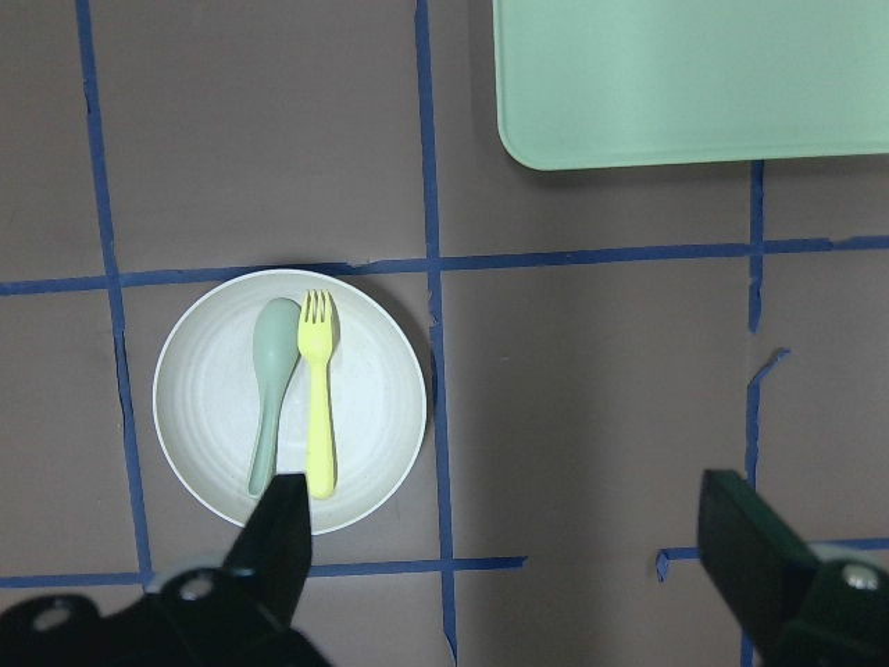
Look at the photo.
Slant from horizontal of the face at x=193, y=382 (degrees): 36
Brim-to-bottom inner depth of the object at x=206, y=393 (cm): 2.4
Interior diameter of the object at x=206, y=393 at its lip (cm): 18.9
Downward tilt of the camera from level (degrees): 81
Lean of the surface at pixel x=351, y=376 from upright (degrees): 89
